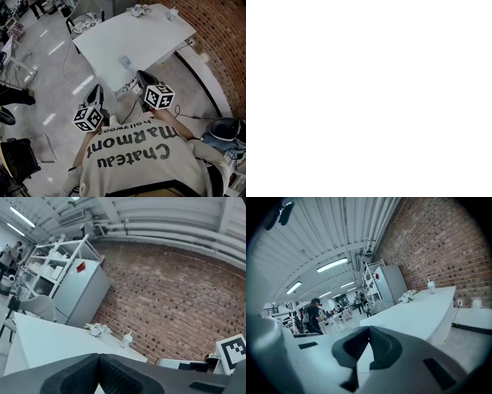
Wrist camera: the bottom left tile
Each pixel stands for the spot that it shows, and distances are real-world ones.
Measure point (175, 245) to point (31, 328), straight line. Around 2.32m, point to point.
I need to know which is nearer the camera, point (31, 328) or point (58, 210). Point (31, 328), it seems.
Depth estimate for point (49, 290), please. 1.73m, roughly.
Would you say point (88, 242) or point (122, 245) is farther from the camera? The more distant is point (122, 245).
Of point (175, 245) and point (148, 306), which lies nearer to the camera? Point (148, 306).
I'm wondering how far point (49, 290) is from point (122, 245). The distance is about 1.89m.
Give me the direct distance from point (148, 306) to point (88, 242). I get 1.53m.
